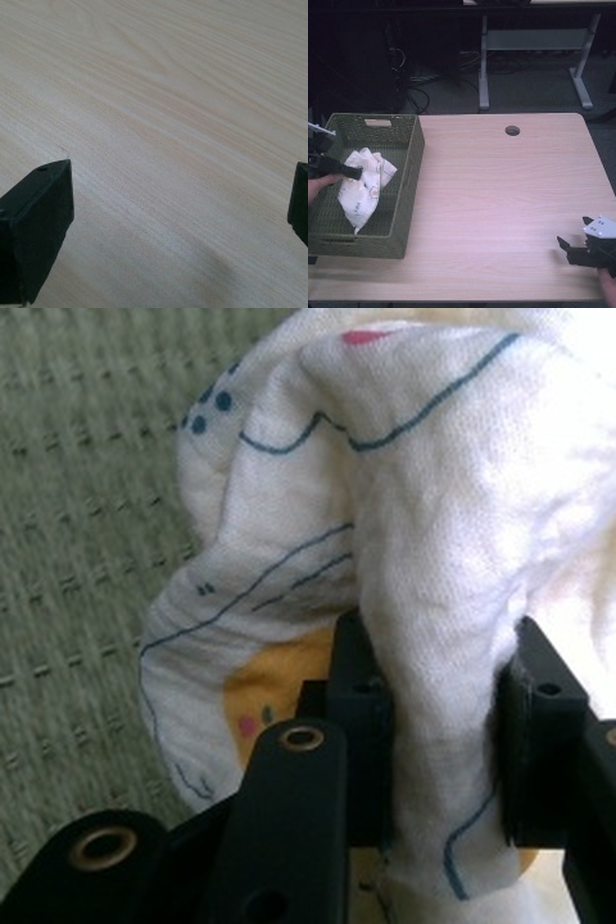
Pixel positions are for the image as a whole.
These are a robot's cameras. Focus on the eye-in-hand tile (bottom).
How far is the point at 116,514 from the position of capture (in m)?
0.214

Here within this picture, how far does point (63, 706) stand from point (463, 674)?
0.525ft

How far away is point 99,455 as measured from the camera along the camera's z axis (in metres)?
0.215

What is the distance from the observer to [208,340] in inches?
9.18

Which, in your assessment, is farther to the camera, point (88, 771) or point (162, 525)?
point (162, 525)

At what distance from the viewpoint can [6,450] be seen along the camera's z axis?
0.678 feet

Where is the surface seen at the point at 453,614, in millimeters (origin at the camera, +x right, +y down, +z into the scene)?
(20, 0, 75)

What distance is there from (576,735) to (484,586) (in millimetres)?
24

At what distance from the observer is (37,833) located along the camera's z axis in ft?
0.619

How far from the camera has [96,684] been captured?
0.202 m

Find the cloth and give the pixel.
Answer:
(455,540)

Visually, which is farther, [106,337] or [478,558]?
[106,337]

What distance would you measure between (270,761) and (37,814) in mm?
153

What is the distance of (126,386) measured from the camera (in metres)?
0.222

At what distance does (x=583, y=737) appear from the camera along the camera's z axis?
68 mm

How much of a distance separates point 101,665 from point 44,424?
0.291 feet

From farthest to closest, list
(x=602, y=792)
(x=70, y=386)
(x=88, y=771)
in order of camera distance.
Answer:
1. (x=70, y=386)
2. (x=88, y=771)
3. (x=602, y=792)

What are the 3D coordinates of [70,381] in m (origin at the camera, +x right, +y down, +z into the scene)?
(-0.086, -0.086, 0.217)
